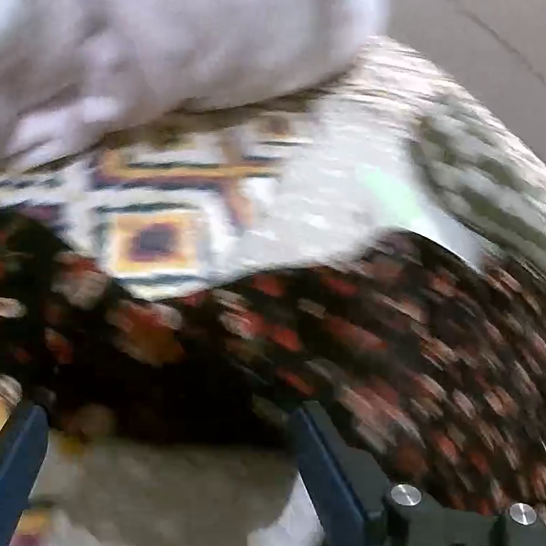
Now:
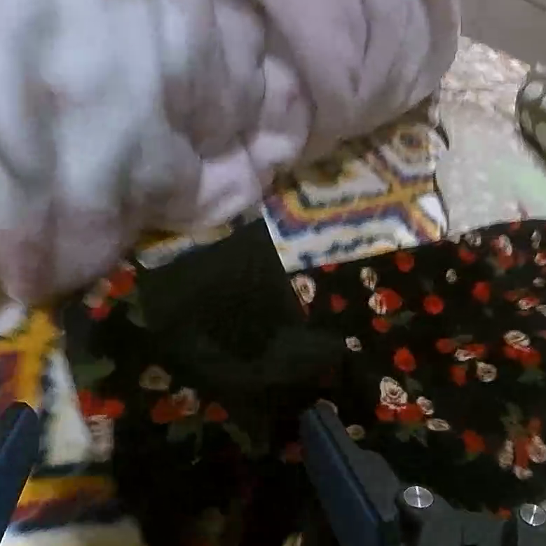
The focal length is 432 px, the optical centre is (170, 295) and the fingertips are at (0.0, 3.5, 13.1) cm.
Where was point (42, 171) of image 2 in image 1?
out of view
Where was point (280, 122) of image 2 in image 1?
[104, 89]
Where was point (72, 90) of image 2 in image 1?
out of view
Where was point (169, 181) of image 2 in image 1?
out of view
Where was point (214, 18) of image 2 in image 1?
out of view
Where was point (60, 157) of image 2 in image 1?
out of view
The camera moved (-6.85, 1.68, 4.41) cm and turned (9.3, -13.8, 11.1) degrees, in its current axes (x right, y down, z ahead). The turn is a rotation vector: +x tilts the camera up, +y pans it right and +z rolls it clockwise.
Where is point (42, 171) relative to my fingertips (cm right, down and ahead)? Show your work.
Match in image 1: out of view, so can't triangulate
Depth ~ 17.5 cm
Right of the camera ~ -5.5 cm
Down from the camera ~ -5.4 cm
From the fingertips = (right, down, depth) - fingertips = (-5.5, -5.4, 17.5) - (0.0, 3.5, 13.1) = (-5.5, -8.9, 4.4) cm
Between the fingers? no
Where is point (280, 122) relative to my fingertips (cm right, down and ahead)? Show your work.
Match in image 1: (104, 89)
Lens distortion: too large to triangulate
Depth ~ 24.6 cm
Right of the camera ~ 6.8 cm
Down from the camera ~ -10.7 cm
From the fingertips = (right, down, depth) - fingertips = (6.8, -10.7, 24.6) - (0.0, 3.5, 13.1) = (6.8, -14.2, 11.5) cm
Between the fingers? no
